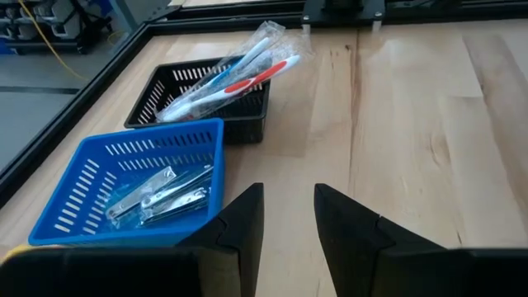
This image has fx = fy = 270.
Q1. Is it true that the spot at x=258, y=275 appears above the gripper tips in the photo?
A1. no

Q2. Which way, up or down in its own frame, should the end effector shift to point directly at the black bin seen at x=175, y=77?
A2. up

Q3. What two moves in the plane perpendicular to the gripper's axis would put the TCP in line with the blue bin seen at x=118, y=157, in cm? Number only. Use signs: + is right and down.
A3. -17.5, 5.2

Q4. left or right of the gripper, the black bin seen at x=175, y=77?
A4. left

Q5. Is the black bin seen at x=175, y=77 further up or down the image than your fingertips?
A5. up

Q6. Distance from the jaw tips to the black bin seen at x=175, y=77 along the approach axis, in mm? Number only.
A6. 268

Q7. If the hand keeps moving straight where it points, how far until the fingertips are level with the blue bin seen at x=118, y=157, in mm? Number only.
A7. 177

